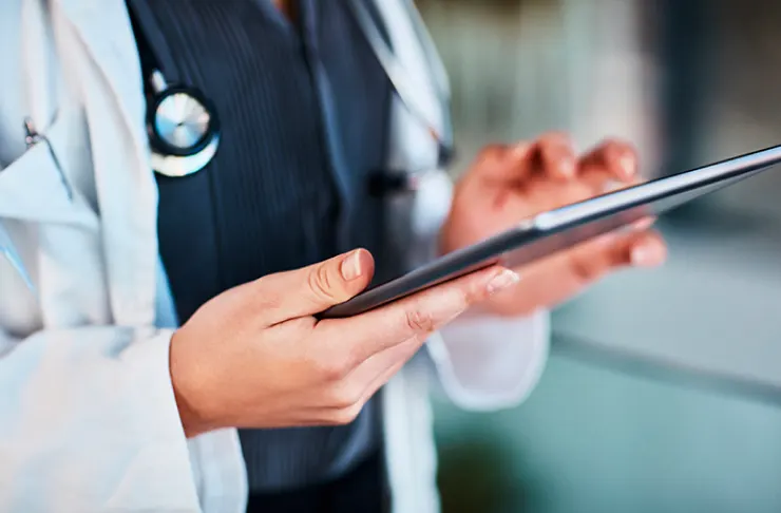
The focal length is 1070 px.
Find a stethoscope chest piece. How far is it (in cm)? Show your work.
Position in the image: (181, 129)
Opposite edges: (158, 72), (189, 173)
Span in the image = sqrt((189 - 158)^2 + (173 - 72)^2) = 106 px
Physical span ≈ 6.3 cm
Depth = focal length * physical span / span in the image = 1070 * 6.3 / 106 = 63.6 cm
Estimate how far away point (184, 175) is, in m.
0.650
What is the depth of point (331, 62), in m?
0.746
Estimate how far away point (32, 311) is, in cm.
62.2
